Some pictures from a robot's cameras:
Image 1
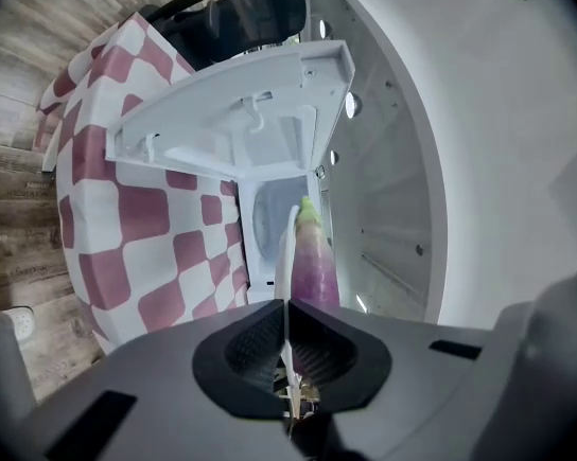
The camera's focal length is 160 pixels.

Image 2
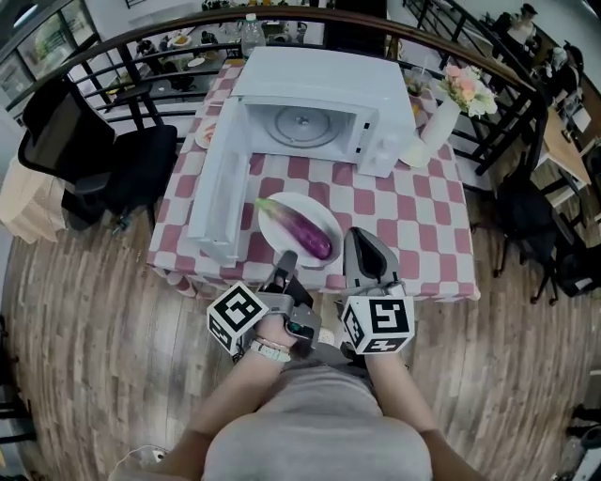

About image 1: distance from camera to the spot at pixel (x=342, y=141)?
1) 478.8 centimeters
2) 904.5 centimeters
1
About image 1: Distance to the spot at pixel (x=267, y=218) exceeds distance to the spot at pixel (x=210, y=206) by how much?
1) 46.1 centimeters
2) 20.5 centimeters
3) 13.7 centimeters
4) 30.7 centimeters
4
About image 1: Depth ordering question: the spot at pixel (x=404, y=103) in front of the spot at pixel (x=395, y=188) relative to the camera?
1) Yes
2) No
1
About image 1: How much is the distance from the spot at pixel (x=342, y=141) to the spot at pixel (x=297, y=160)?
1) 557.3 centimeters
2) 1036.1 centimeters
1
